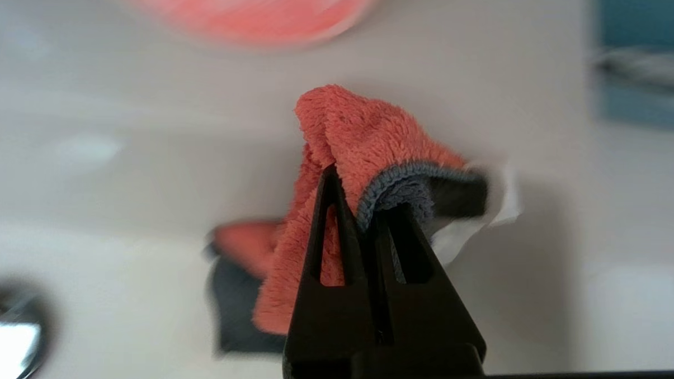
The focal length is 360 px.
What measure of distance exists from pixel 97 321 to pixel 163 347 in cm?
4.7

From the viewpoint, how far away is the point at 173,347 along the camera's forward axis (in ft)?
0.772

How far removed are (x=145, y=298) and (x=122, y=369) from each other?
4.6 centimetres

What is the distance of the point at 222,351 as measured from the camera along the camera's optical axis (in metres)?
0.235

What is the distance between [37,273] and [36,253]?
0.044 ft

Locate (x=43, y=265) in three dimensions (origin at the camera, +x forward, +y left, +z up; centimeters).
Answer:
(23.7, 19.8, -5.1)

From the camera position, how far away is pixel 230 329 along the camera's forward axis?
0.759 ft

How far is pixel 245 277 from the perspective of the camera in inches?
8.90

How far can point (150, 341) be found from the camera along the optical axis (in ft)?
0.772

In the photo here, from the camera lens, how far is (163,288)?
242 millimetres

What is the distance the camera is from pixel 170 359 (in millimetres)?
234

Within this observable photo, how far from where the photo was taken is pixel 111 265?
9.55 inches

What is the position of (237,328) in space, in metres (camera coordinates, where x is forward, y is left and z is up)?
(0.230, 0.064, -0.089)

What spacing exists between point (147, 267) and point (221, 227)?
0.226 feet
